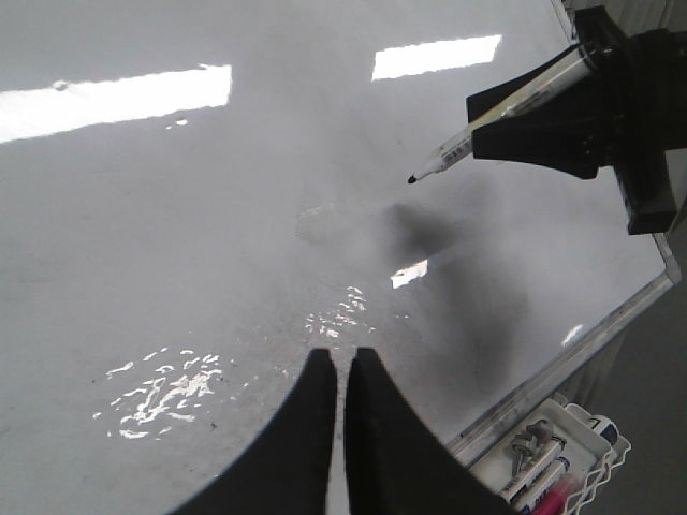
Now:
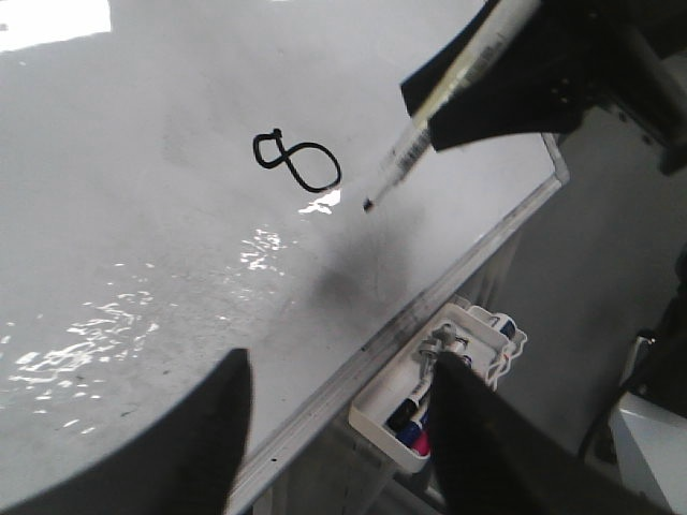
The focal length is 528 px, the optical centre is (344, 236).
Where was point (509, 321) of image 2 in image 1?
[610, 425]
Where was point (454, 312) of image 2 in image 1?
[551, 408]
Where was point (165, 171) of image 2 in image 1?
[297, 246]
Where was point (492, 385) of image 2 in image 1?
[589, 494]
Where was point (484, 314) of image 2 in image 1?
[583, 414]
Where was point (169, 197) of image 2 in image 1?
[298, 270]
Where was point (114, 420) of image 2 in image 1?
hidden
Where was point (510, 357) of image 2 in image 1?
[611, 466]
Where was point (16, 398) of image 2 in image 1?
[162, 436]
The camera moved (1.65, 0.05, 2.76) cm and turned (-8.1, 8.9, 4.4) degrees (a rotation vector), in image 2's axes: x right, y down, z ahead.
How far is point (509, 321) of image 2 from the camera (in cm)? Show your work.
Match in image 1: (610, 425)
Lens distortion: small
Corrected for the turn = (610, 425) rotated by (8.1, -8.9, -4.4) degrees = (516, 320)
Shift in x = 516 - 509 = 7 px, too small to triangulate
Depth by eye: about 70.7 cm
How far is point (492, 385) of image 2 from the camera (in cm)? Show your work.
Match in image 1: (589, 494)
Lens distortion: small
Corrected for the turn = (589, 494) rotated by (8.1, -8.9, -4.4) degrees = (500, 381)
Shift in x = 500 - 492 = 8 px, too small to triangulate
Depth by eye: about 58.2 cm
